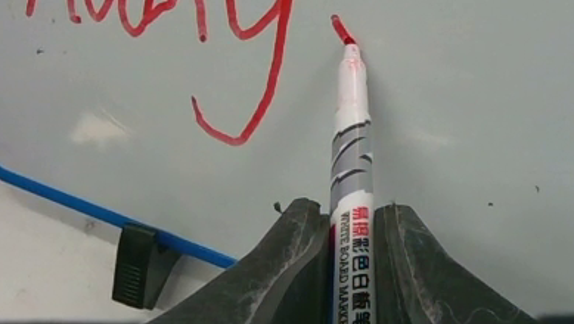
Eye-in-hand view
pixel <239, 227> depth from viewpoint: 23 cm
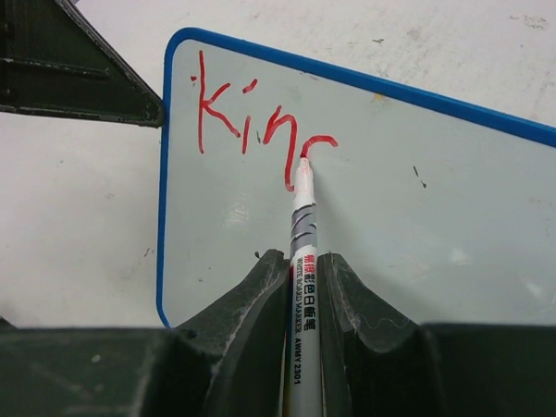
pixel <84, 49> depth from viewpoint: 21 cm
